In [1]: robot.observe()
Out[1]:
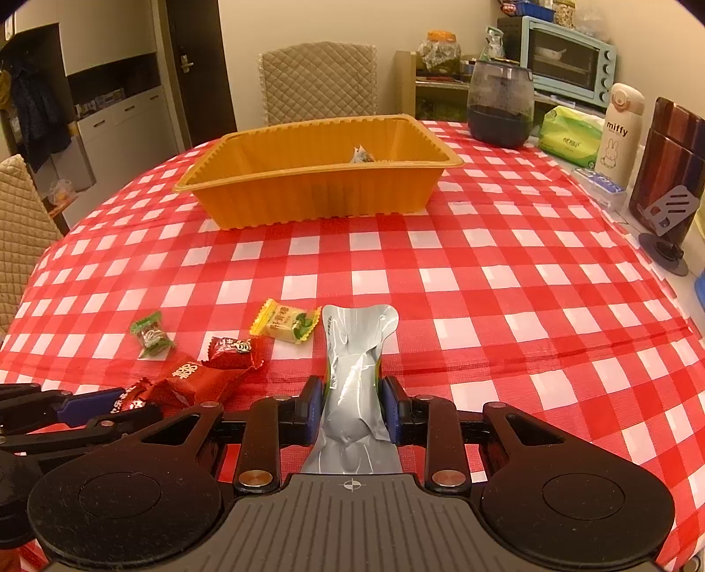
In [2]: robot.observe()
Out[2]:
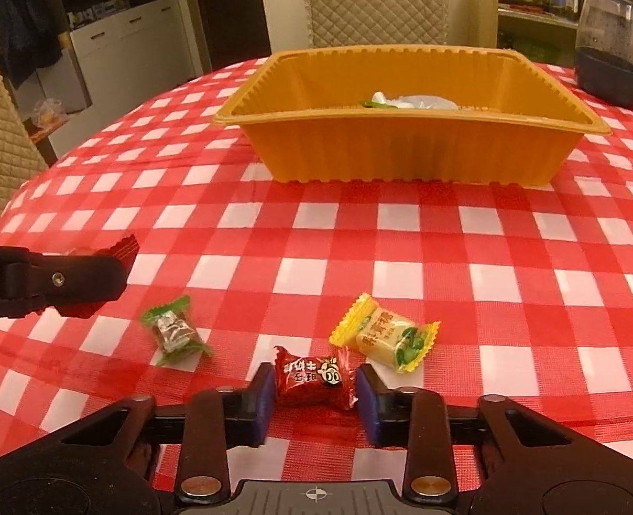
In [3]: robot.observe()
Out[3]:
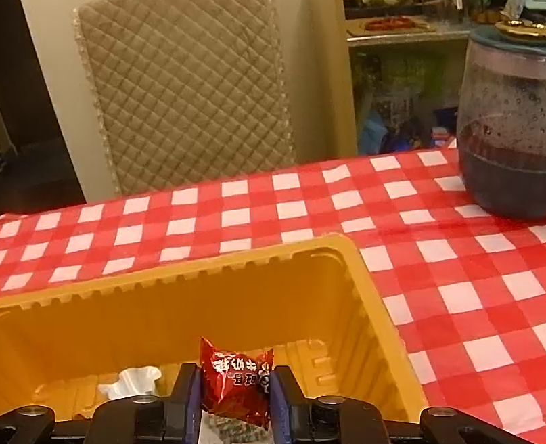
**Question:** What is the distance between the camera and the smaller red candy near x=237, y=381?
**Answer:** Roughly 13.2 cm

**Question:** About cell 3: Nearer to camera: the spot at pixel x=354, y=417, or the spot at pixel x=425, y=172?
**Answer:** The spot at pixel x=354, y=417

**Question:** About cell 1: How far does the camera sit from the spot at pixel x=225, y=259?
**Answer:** Roughly 29.1 cm

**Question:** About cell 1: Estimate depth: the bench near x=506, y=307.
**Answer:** Roughly 23.1 cm

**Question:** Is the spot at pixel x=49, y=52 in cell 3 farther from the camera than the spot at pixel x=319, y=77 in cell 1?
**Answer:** Yes

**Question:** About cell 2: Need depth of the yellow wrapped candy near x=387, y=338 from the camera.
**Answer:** Roughly 17.3 cm

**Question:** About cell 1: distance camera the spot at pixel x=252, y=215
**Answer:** Roughly 30.9 cm

